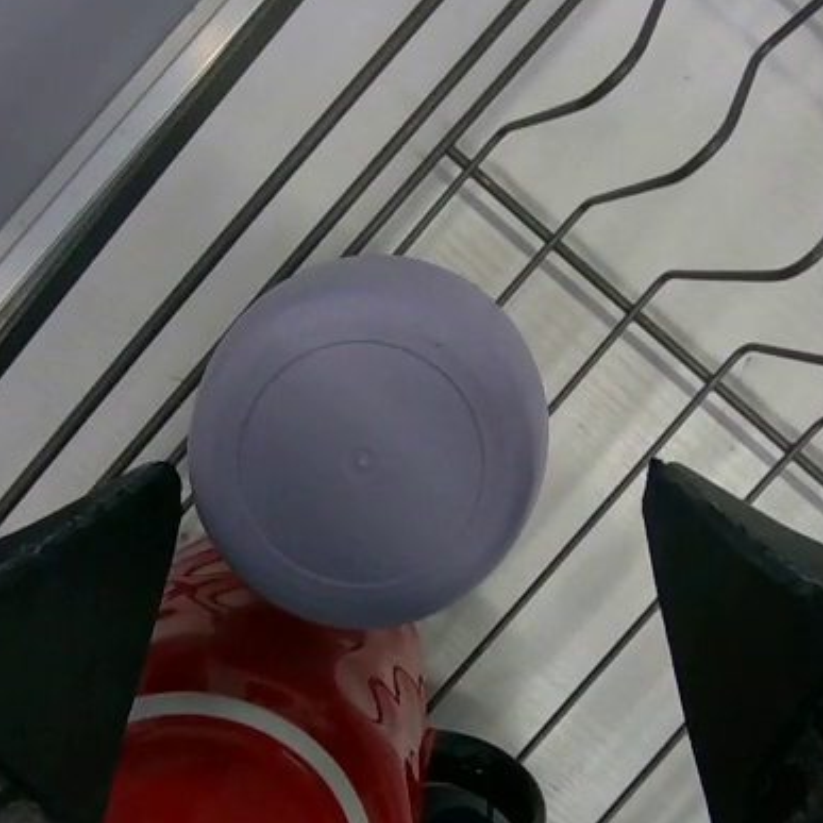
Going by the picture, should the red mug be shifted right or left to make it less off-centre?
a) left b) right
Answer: b)
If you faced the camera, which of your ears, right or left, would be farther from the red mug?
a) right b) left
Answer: b)
